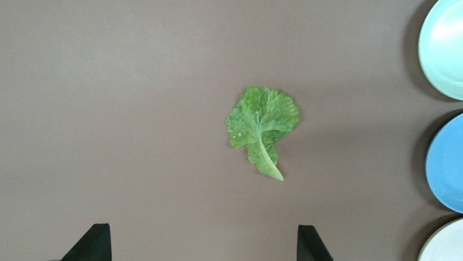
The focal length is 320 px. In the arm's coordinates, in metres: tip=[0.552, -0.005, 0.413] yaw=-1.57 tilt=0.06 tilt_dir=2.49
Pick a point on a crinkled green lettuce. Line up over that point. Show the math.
Crinkled green lettuce: pixel (265, 115)
Spot straight below the gripper: (226, 126)
Offset right in the picture: about 0.070 m
Offset up in the picture: about 0.020 m
Picture right, in the arm's axes = (cos(yaw), sin(yaw)) = (cos(-1.57), sin(-1.57)) = (0.001, -1.000)
Picture up, in the arm's axes = (-sin(yaw), cos(yaw)) = (1.000, 0.001)
Move = offset right * picture right + offset up * picture up = 0.070 * (0.001, -1.000) + 0.020 * (1.000, 0.001) = (0.020, -0.070) m
Target = tip + move = (0.552, -0.005) + (0.020, -0.070) = (0.572, -0.075) m
Length of the move = sqrt(0.020^2 + (-0.070)^2) = 0.073 m
Lined up to begin with (within 0.02 m)? 0.073 >= 0.02, so no
